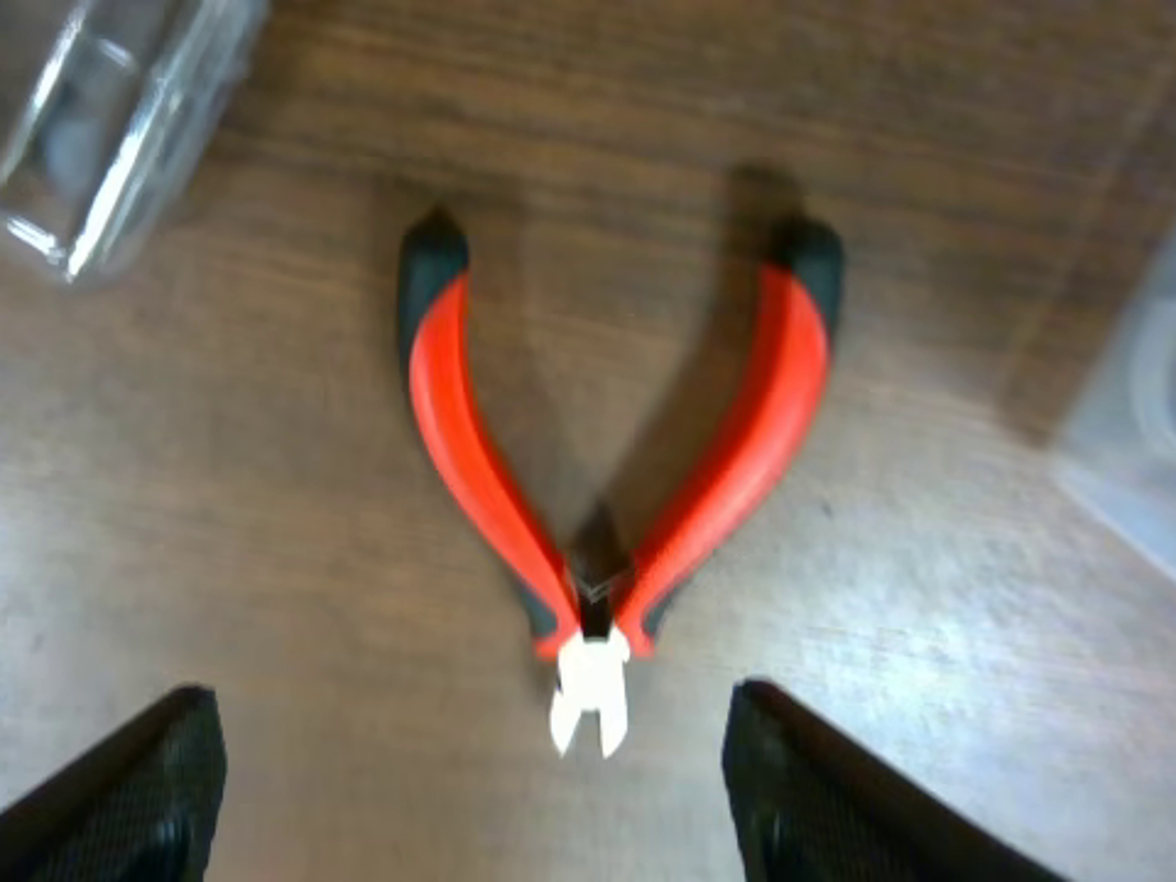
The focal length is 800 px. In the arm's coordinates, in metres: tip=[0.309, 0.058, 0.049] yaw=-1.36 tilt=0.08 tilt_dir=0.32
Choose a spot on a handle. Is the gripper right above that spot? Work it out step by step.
Handle: at (432, 285)
Going straight down, the gripper lands at: (477, 539)
Offset right in the image ≈ -0.007 m
Offset up in the image ≈ 0.044 m
Image right, in the arm's axes = (cos(yaw), sin(yaw)) = (cos(-1.36), sin(-1.36)) = (0.209, -0.978)
Image up, in the arm's axes = (-sin(yaw), cos(yaw)) = (0.978, 0.209)
Move = offset right * image right + offset up * image up = -0.007 * (0.209, -0.978) + 0.044 * (0.978, 0.209) = (0.042, 0.016) m
Target = tip + move = (0.309, 0.058) + (0.042, 0.016) = (0.351, 0.074) m
Distance to move = sqrt(0.042^2 + 0.016^2) = 0.045 m
Lined up (within 0.02 m)? 0.045 >= 0.02, so no
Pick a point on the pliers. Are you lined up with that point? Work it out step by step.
Pliers: at (763, 429)
Going straight down, the gripper lands at: (477, 539)
Offset right in the image ≈ 0.046 m
Offset up in the image ≈ 0.021 m
Image right, in the arm's axes = (cos(yaw), sin(yaw)) = (cos(-1.36), sin(-1.36)) = (0.209, -0.978)
Image up, in the arm's axes = (-sin(yaw), cos(yaw)) = (0.978, 0.209)
Move = offset right * image right + offset up * image up = 0.046 * (0.209, -0.978) + 0.021 * (0.978, 0.209) = (0.030, -0.041) m
Target = tip + move = (0.309, 0.058) + (0.030, -0.041) = (0.339, 0.017) m
Distance to move = sqrt(0.030^2 + (-0.041)^2) = 0.051 m
Lined up (within 0.02 m)? 0.051 >= 0.02, so no
